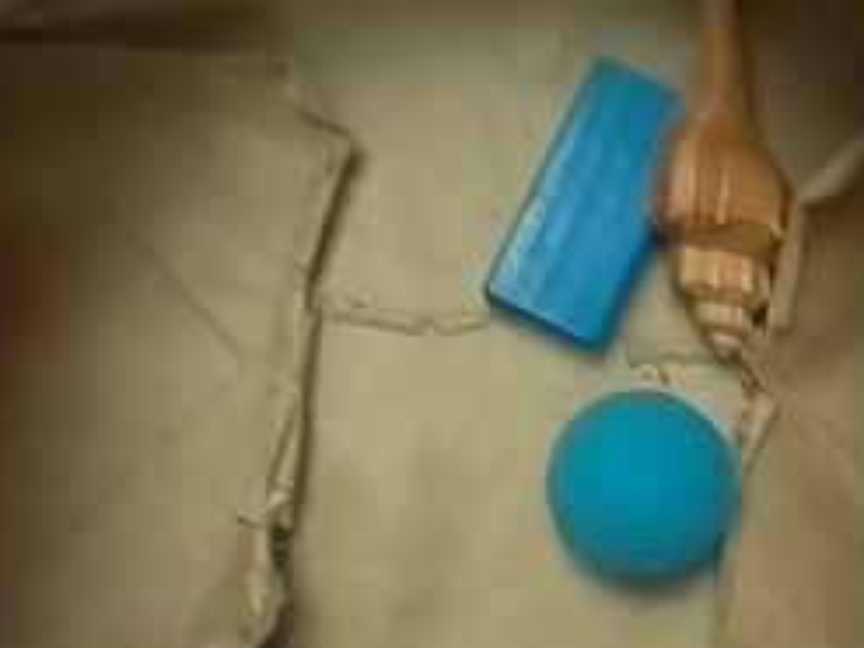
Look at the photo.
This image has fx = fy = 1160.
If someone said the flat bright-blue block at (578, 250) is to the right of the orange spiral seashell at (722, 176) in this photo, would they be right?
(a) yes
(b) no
b

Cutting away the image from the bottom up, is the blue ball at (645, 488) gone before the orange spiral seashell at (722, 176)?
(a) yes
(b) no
a

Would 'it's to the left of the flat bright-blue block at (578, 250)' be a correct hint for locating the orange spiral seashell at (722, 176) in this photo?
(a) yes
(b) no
b

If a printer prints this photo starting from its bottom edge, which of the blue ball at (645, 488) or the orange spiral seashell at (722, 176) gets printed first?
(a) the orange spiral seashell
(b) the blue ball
b

